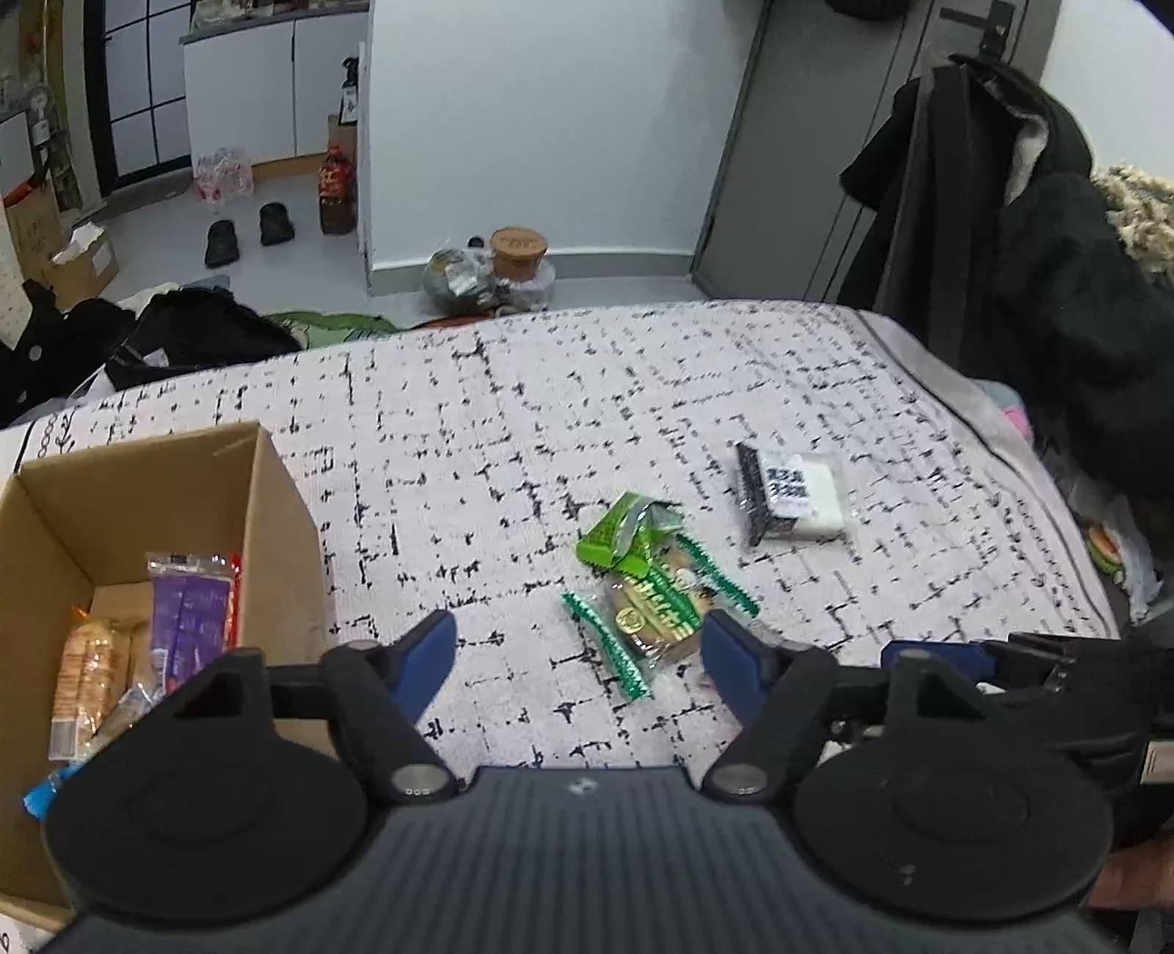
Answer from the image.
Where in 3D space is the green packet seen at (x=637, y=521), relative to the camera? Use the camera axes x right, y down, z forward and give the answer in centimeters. (2.9, 1.6, 28.1)
